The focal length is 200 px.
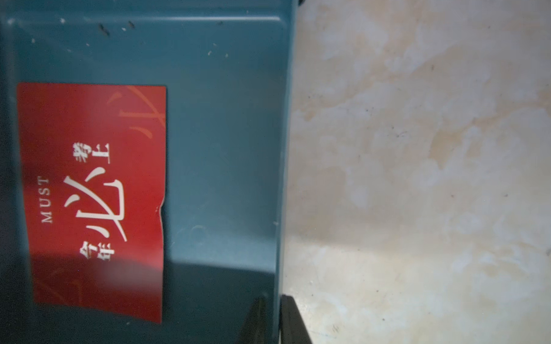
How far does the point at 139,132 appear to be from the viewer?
0.122 metres

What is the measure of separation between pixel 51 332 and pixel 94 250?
0.222 ft

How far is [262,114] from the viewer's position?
4.64 inches

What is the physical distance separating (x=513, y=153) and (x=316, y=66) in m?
0.116

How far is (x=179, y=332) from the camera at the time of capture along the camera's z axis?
0.129 metres

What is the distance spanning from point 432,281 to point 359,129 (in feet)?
0.317

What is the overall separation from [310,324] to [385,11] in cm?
17.8

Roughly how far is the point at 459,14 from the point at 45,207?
26.3 cm

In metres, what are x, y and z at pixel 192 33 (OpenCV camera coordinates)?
(-0.047, -0.072, 0.117)

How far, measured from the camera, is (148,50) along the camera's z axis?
0.119 metres

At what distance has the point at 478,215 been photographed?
0.382 ft

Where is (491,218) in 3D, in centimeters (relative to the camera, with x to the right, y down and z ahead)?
(12.3, 2.5, 11.6)

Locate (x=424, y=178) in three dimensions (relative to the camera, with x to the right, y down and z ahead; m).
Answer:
(0.086, 0.004, 0.118)

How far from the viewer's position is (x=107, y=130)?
0.123 m

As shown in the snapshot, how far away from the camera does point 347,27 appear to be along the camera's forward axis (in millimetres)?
116

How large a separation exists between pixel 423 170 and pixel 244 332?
0.392 ft

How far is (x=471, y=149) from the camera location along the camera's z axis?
0.114m

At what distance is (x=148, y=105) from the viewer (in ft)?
0.396
